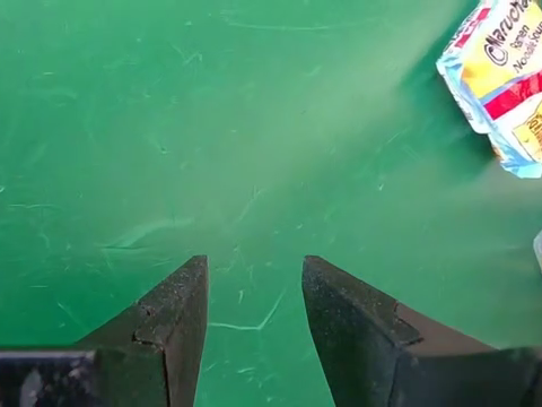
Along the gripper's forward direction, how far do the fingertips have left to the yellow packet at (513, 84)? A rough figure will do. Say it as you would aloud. Seventeen centimetres.
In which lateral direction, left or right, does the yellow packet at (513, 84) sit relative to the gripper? Right.
